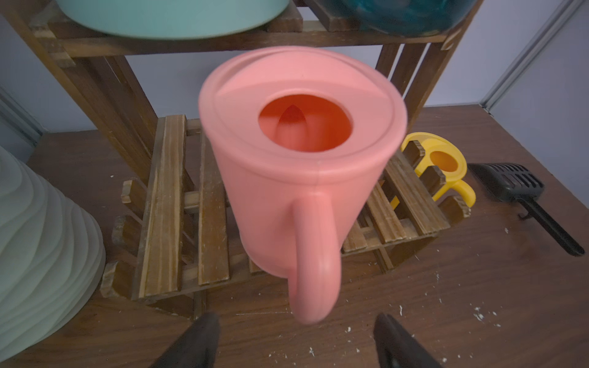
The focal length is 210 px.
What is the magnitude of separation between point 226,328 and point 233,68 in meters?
0.287

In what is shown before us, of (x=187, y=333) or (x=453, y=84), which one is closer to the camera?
(x=187, y=333)

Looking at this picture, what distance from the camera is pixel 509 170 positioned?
42.7 cm

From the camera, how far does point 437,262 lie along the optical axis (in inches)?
13.81

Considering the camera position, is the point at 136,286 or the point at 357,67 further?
the point at 136,286

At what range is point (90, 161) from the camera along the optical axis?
39.9cm

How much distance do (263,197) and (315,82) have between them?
60 mm

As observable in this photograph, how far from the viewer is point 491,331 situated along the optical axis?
304 mm

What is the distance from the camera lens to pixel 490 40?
1.640 ft

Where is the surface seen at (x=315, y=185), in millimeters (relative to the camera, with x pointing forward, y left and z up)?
(74, -7, 4)

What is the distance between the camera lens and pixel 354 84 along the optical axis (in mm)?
100

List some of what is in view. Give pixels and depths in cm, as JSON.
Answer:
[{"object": "pink can", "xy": [287, 191], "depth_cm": 7.7}]

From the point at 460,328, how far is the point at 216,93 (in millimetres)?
415

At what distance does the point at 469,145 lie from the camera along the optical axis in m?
0.510

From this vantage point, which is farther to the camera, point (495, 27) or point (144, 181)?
point (495, 27)

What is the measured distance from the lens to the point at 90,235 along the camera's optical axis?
286 mm

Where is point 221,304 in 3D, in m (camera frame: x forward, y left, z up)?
(0.289, 0.102, -0.137)

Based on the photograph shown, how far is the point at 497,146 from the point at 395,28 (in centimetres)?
58.7
